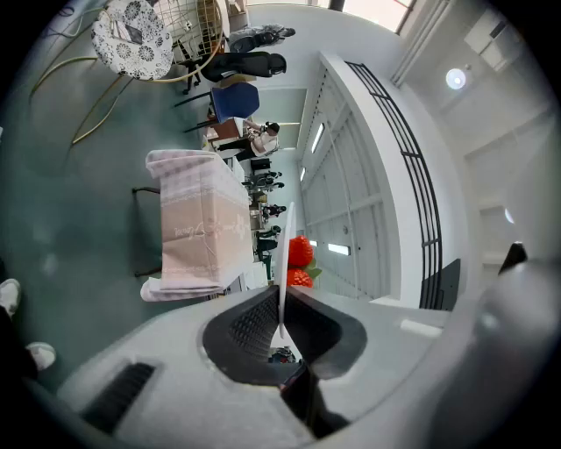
Question: Does this frame include the strawberries?
Answer: Yes

Question: Could you estimate how far the point at (285, 121) is from the camera (meters)?
Answer: 4.20

Question: Is the point at (261, 211) further back in the scene than the point at (372, 218)?
Answer: Yes

Question: Locate any table and estimate the distance from the camera (meters).
Answer: (198, 230), 0.51m

